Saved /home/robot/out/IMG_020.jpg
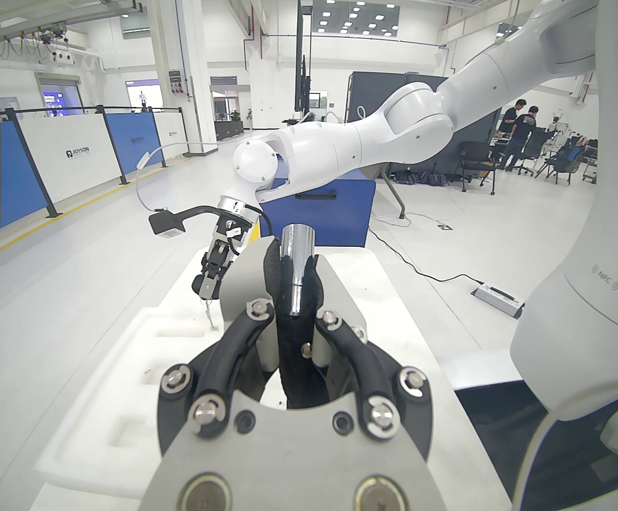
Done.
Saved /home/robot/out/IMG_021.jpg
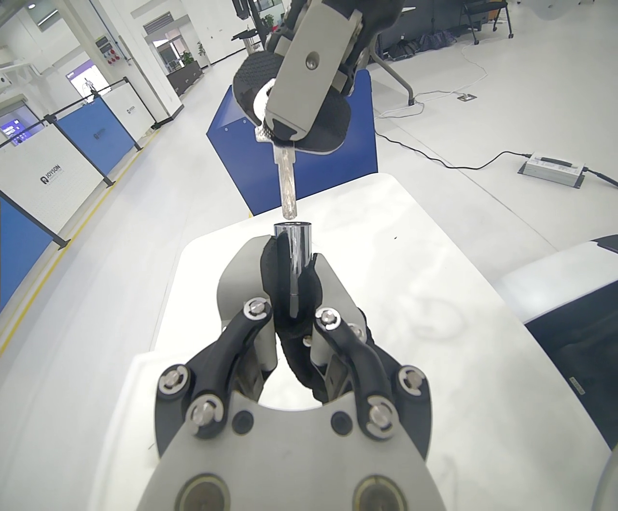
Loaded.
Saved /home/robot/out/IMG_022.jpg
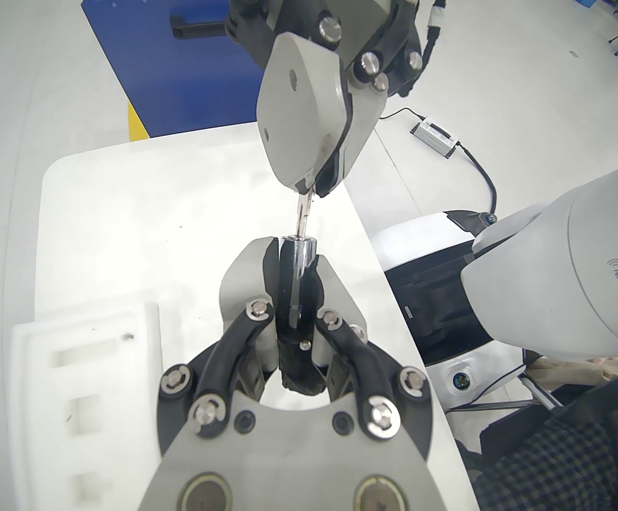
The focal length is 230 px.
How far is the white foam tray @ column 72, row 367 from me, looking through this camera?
0.30 m
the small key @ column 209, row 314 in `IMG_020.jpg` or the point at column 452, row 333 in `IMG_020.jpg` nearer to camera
The small key @ column 209, row 314 in `IMG_020.jpg`
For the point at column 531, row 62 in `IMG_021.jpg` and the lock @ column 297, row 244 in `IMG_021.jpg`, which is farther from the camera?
The point at column 531, row 62 in `IMG_021.jpg`
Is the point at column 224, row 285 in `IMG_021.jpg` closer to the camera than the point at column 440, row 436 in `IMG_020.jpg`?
Yes
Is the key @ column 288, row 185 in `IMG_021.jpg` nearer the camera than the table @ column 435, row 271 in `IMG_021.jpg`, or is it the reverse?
The key
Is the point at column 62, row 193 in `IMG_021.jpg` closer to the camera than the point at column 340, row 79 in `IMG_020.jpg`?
Yes
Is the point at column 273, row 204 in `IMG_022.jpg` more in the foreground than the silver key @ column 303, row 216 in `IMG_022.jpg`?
No
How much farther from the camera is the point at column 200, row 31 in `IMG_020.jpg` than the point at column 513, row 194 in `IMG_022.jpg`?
3.14 m
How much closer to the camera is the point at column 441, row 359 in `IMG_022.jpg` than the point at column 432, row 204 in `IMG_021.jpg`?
0.65 m
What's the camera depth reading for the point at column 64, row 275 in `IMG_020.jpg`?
1.64 m
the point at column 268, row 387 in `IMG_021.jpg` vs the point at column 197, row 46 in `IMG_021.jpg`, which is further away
The point at column 197, row 46 in `IMG_021.jpg`
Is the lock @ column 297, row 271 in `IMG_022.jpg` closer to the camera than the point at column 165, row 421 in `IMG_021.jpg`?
No
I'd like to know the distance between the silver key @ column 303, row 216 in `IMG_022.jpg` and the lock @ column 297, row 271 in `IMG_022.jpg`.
0.03 m
